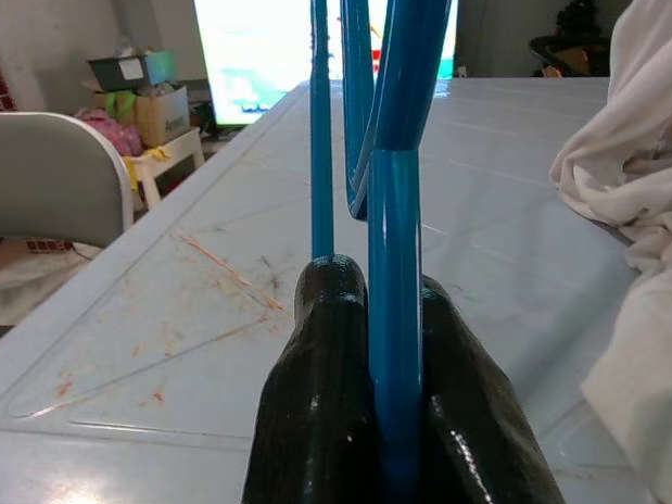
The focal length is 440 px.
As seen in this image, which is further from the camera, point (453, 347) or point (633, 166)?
point (633, 166)

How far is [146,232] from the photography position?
0.347 metres

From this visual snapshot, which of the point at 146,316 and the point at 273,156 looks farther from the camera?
the point at 273,156

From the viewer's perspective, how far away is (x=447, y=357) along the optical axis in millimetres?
63

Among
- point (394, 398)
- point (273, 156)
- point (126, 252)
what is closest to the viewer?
point (394, 398)

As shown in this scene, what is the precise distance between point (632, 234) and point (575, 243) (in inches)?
1.35

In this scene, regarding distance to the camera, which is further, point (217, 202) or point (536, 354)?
point (217, 202)

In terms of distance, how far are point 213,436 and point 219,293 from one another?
10.3 cm

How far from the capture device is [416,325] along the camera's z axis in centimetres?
6.0

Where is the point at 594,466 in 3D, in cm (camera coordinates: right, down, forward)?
(9.2, 7.6, 15.4)

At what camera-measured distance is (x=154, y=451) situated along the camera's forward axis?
0.176 meters

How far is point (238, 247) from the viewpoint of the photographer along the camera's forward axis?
318 millimetres

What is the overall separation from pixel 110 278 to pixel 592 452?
28.3 cm

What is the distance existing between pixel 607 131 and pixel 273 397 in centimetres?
32.9

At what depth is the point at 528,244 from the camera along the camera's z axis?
297mm

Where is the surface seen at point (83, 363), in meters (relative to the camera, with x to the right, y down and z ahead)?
(-0.128, 0.057, 0.224)

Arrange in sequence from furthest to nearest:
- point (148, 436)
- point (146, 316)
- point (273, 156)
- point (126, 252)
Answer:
point (273, 156)
point (126, 252)
point (146, 316)
point (148, 436)

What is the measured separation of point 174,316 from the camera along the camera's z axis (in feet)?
0.828

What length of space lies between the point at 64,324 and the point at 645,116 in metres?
0.385

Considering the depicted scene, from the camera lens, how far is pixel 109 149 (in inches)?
23.76

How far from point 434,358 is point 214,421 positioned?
0.150 metres

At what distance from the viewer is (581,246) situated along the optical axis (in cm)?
29.3

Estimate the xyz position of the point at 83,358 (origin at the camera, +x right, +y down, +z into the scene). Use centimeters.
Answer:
(-13.0, 5.5, 22.7)
